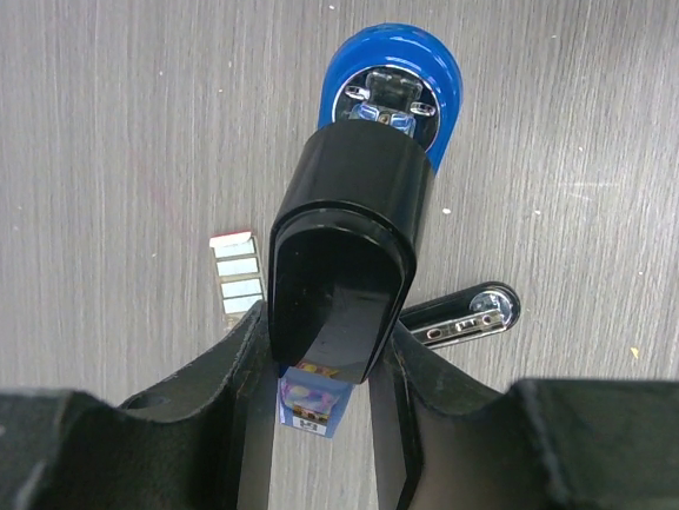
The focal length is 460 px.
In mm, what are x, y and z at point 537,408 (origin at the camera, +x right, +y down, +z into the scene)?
(15, 11, 34)

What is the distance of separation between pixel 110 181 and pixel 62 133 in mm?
66

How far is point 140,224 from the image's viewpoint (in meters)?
0.405

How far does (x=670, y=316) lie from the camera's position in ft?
1.017

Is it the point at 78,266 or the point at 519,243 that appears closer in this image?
the point at 519,243

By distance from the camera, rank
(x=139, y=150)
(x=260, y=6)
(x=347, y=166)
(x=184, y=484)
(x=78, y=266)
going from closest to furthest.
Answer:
(x=184, y=484)
(x=347, y=166)
(x=260, y=6)
(x=139, y=150)
(x=78, y=266)

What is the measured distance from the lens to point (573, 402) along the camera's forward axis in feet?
0.112

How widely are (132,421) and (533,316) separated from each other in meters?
0.339

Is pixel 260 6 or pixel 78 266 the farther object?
pixel 78 266

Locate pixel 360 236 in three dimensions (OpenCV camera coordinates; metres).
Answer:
(0.003, -0.003, 0.076)

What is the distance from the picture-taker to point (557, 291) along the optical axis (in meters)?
0.326

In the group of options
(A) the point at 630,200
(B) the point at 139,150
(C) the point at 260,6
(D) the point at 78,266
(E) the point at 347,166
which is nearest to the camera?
(E) the point at 347,166

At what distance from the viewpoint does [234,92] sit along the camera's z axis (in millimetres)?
368

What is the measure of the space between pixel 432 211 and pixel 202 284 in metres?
0.203

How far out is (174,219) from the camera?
396mm

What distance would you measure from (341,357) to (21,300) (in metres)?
0.477

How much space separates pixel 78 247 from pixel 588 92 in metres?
0.439

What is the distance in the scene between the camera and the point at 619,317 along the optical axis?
1.043 ft

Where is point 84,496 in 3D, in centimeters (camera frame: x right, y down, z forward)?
(-1.7, 1.6, 2.9)

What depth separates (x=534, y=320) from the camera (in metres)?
0.333

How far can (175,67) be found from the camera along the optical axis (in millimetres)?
379

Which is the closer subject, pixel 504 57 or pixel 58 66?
pixel 504 57

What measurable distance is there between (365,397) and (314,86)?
0.316 m
